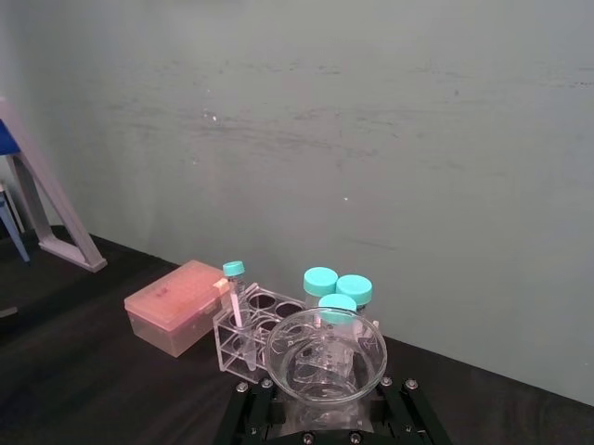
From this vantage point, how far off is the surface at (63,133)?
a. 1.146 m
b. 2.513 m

a

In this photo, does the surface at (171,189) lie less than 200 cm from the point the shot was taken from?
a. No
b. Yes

b

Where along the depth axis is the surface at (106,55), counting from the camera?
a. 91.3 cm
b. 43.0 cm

a

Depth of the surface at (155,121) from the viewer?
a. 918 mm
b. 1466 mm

a

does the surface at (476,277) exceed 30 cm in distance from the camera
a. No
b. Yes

b

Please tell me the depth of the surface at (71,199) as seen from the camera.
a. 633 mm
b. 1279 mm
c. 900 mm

b

